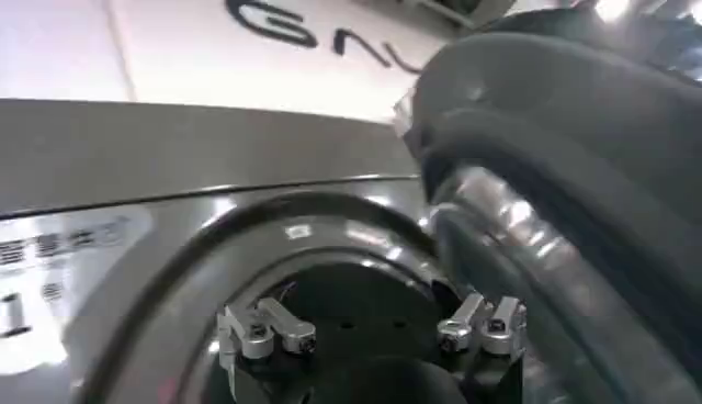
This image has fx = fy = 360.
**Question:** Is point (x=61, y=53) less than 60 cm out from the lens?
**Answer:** No

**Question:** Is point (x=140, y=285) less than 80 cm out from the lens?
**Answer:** Yes

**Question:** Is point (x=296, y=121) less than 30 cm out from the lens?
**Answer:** No

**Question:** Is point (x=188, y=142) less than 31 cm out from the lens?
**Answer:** No

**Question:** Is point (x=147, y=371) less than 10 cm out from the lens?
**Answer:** No

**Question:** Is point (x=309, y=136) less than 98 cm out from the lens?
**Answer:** Yes

